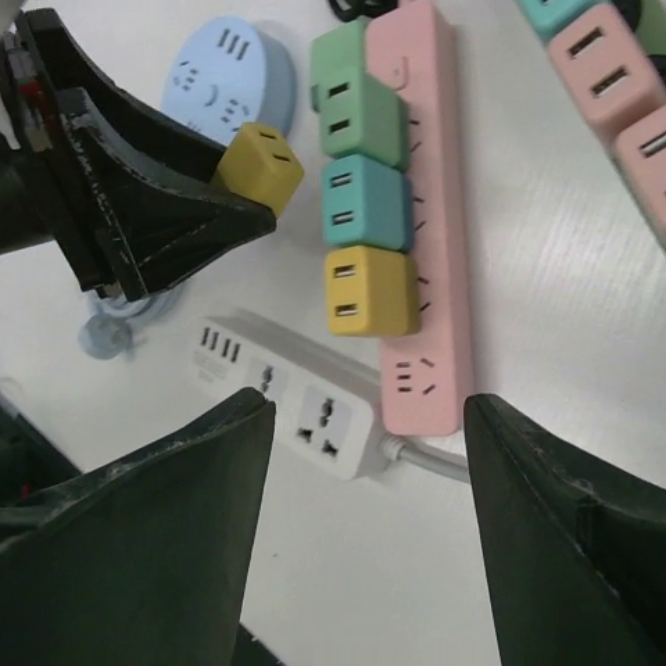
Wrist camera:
Numbering the items starting from the image's right edge, which gets number 1, the pink power strip or the yellow USB plug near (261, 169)?
Answer: the pink power strip
If a gradient fades the image to black at its bottom edge, which of the yellow USB plug or the pink power strip would be dimmed more?
Answer: the yellow USB plug
If this photo were flipped top-to-bottom, would the yellow USB plug appear to the left or right of the pink power strip?
Answer: left
